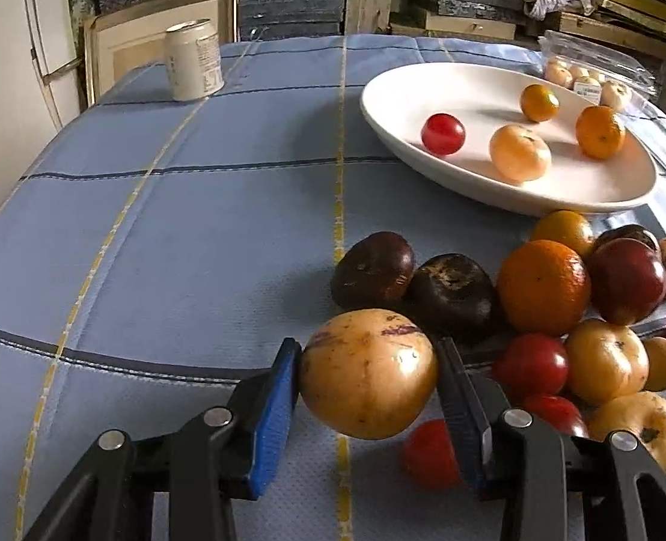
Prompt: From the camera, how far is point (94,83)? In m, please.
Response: 1.101 metres or so.

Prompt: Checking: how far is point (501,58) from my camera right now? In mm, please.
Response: 475 millimetres, roughly.

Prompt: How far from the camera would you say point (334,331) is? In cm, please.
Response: Point (334,331) sits about 11.3 centimetres away.

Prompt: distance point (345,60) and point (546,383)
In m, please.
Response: That's roughly 0.465 metres.

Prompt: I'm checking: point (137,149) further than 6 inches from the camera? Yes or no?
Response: Yes.

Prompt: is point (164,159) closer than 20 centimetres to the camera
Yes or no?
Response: No.

